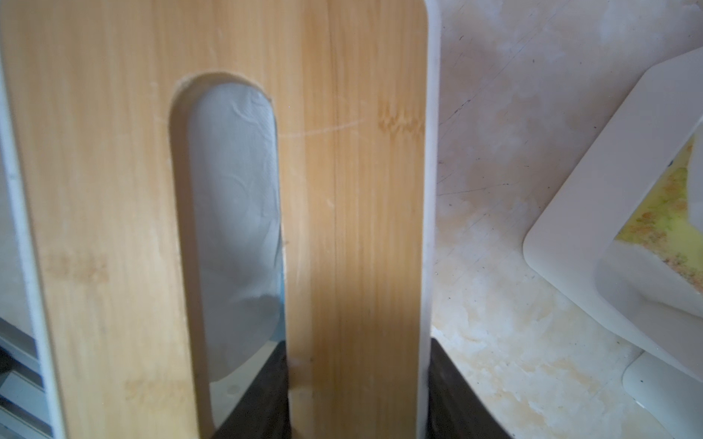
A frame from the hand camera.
Estimate depth: the spot at x=120, y=15.
=> 0.072 m
Distance, the spot at x=106, y=65 to the bamboo lid at x=358, y=160?
=> 0.078 m
Please tell me the depth of the bamboo lid at x=358, y=160 as seen from the camera.
=> 0.075 m
In three-dimensional space, how far apart are the spot at x=80, y=325 and the spot at x=267, y=401?
=> 0.070 m
